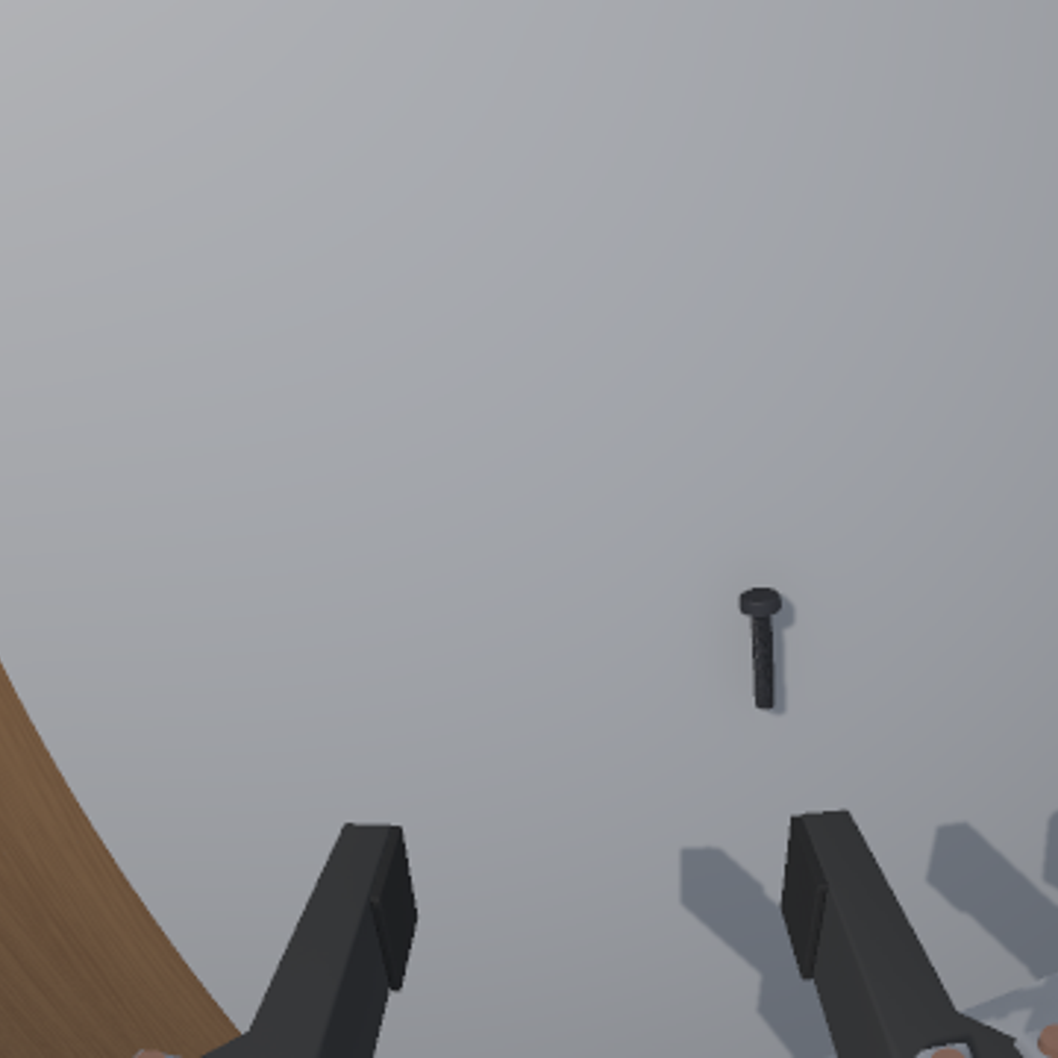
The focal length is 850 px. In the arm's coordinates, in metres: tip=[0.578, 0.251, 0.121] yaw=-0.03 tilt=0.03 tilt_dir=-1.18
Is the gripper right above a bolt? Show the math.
Bolt: at (762, 639)
Where the gripper would land: (587, 640)
Gap right in the image ~ 0.047 m
Gap up in the image ~ 0.001 m
Image right, in the arm's axes = (cos(yaw), sin(yaw)) = (cos(-0.03), sin(-0.03)) = (1.000, -0.030)
Image up, in the arm's axes = (-sin(yaw), cos(yaw)) = (0.030, 1.000)
Move = gap right * image right + gap up * image up = 0.047 * (1.000, -0.030) + 0.001 * (0.030, 1.000) = (0.047, 0.000) m
Goal = tip + move = (0.578, 0.251) + (0.047, 0.000) = (0.625, 0.251) m
Distance to move = sqrt(0.047**2 + 0.000**2) = 0.047 m
Lined up (within 0.02 m)? 0.047 >= 0.02, so no
